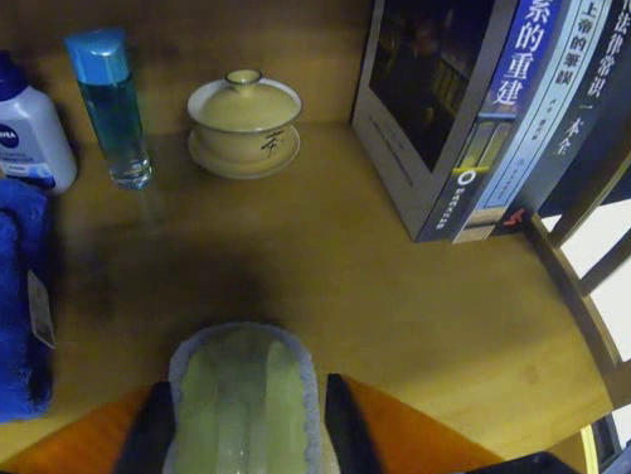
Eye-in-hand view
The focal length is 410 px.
Question: distance camera the dark blue cap seen at [0, 77]
Don't use digits.
Answer: One hundred eighty-six millimetres

Question: What's the distance between point [236, 130] and point [441, 312]? Don't use digits.
Answer: One hundred ninety-five millimetres

Question: how much deeper in the frame is point [44, 180] than point [315, 456]
Don't use digits.
Answer: Ninety-seven millimetres

Question: Quick one: point [556, 324] or point [339, 392], which is farther out from the camera?
Answer: Point [556, 324]

